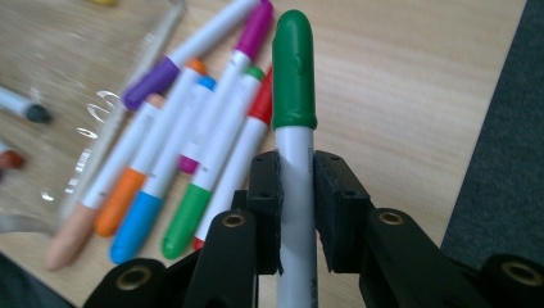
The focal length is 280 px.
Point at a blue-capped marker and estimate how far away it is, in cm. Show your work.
Pixel: (146, 207)
Opposite edges: (153, 165), (174, 176)
Size in pixels = √((174 - 153)² + (176 - 165)²) = 24 px
Physical size ≈ 1.5 cm
Depth = focal length × physical size / size in pixels = 280 × 1.5 / 24 = 17.5 cm
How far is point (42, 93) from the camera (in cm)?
23.1
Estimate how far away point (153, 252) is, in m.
0.182
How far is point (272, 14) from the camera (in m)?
0.201
